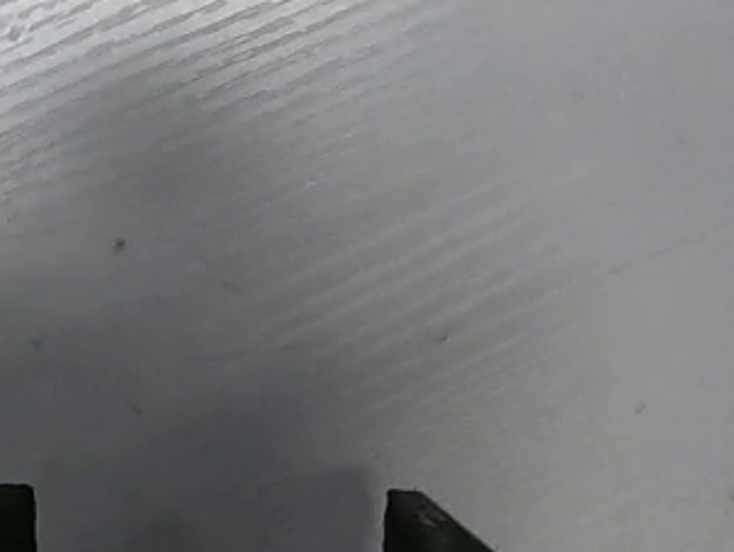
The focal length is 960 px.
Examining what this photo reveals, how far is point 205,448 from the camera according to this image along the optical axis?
153mm

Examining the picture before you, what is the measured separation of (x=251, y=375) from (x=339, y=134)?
4.0cm

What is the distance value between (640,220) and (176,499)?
0.089m

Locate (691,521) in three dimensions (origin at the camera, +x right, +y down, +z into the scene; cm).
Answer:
(5.9, 4.5, 17.8)

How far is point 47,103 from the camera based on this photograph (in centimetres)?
13.9

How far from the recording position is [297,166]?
0.491 ft

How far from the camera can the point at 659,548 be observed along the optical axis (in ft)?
0.581

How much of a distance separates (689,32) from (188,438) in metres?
0.101

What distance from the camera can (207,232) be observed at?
0.485 ft

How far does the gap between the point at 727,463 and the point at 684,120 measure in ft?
0.201

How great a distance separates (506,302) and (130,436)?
6.5 centimetres

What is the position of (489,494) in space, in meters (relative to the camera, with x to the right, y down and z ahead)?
(0.021, 0.038, 0.167)

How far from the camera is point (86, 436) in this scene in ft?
0.486

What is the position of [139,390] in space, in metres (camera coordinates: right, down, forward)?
(-0.036, 0.018, 0.149)

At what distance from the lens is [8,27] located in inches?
5.36

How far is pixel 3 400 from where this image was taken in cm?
14.4

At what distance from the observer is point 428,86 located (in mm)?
153
